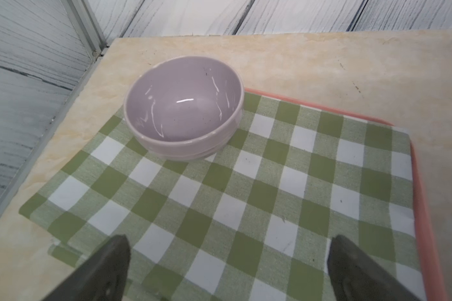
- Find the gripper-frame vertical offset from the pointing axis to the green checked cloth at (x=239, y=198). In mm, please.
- 61 mm down
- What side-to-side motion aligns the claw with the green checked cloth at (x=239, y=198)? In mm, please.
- 16 mm right
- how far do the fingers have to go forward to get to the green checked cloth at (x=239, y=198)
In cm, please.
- 8.3 cm
